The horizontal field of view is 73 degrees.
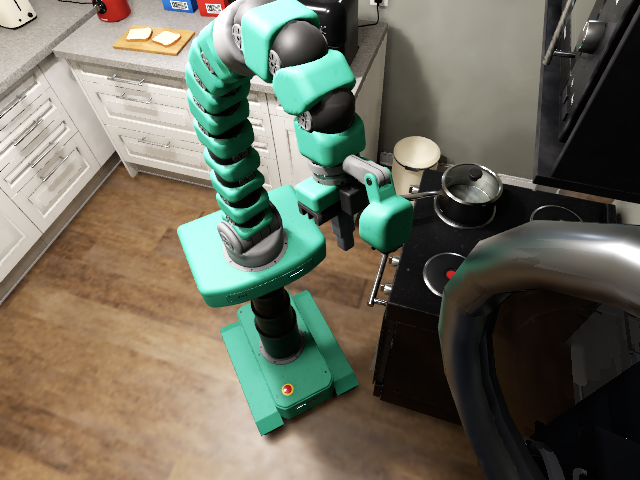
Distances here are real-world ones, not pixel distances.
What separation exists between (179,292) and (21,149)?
3.431 feet

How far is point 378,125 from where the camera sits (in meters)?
2.543

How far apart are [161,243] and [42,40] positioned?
1161 mm

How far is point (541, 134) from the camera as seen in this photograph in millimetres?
722

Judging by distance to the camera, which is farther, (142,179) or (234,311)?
(142,179)

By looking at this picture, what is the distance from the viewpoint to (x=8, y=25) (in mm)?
2188

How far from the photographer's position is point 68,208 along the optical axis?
8.545 ft

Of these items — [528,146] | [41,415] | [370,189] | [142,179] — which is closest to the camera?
[370,189]

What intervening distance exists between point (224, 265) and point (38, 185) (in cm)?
168.7

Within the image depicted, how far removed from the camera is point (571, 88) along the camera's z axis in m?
0.684

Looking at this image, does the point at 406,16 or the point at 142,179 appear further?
the point at 142,179

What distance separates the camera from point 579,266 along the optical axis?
0.280 meters

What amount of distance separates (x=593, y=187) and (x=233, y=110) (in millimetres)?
613

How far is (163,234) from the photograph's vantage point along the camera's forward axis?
2.548 meters

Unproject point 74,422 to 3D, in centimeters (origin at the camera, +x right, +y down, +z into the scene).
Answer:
(-109.6, 81.5, 193.9)

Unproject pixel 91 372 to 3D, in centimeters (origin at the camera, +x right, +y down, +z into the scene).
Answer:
(-109.0, 63.2, 207.2)

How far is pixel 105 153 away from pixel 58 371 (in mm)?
1323

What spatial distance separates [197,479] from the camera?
178.3 centimetres

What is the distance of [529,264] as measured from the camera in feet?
1.054

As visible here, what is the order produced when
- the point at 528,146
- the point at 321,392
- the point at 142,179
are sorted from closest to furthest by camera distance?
the point at 321,392, the point at 528,146, the point at 142,179

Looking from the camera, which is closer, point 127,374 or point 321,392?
point 321,392

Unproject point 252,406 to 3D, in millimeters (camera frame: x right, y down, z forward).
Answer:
(-283, 697, 1818)

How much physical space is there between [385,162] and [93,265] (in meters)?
1.845
